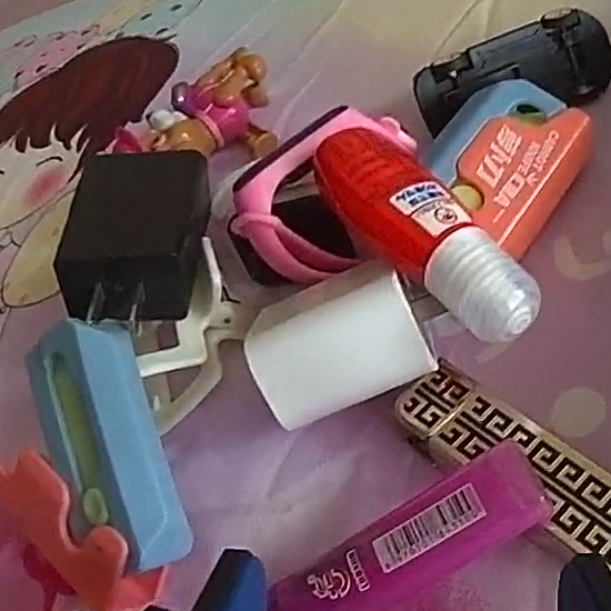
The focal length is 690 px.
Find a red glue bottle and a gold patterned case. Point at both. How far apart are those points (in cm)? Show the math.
Red glue bottle: pixel (390, 201), depth ~ 16.1 cm
Gold patterned case: pixel (446, 411), depth ~ 16.7 cm
Offset in the image plane ~ 5.2 cm
Depth offset = 16.7 - 16.1 = 0.6 cm
Straight-line distance = sqrt(offset in the image plane**2 + depth offset**2) = sqrt(5.2**2 + 0.6**2) = 5.2 cm
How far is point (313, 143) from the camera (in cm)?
18.6
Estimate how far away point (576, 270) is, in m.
0.192
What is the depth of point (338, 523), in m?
0.172
